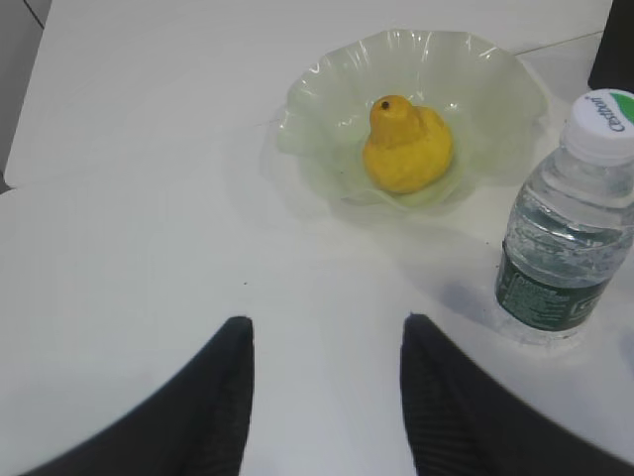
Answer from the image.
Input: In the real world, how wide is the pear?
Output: ~6.9 cm
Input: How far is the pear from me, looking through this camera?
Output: ~38.1 cm
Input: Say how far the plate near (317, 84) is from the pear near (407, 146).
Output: ~13.0 cm
